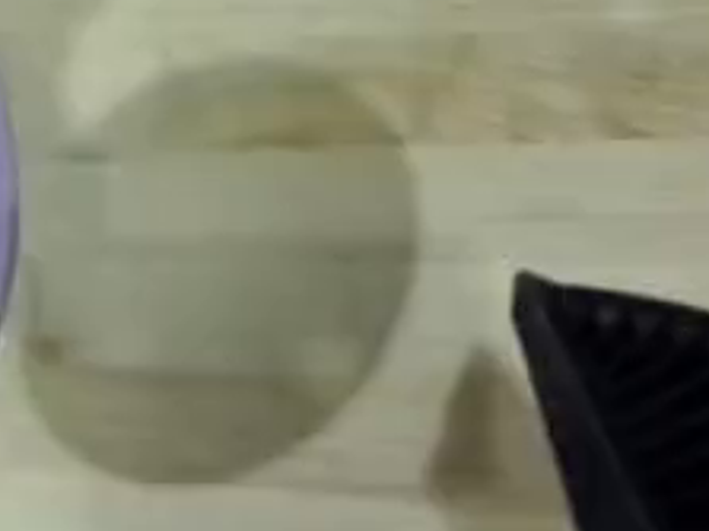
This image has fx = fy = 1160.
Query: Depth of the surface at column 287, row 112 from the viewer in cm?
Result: It's roughly 48.2 cm from the lens.
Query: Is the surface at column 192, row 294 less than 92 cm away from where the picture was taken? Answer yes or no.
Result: Yes
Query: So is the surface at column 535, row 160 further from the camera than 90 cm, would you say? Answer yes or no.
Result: No
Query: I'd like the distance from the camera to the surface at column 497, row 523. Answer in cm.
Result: I'd say 43.5 cm.
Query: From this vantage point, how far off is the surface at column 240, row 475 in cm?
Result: 46.4 cm from the camera.
